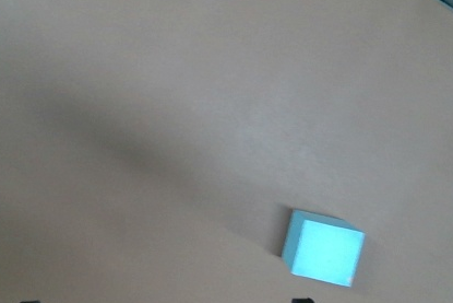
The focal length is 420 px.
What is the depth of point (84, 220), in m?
0.491
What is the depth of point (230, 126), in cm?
47.9
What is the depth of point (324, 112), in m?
0.475
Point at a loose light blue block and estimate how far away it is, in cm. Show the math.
Position in the image: (323, 251)
Endpoints: (285, 239), (359, 257)
Size in pixels = √((359 - 285)² + (257 - 239)²) = 76 px
Actual size ≈ 7.8 cm
Distance from the camera = focal length · actual size / size in pixels = 420 · 7.8 / 76 = 43.1 cm
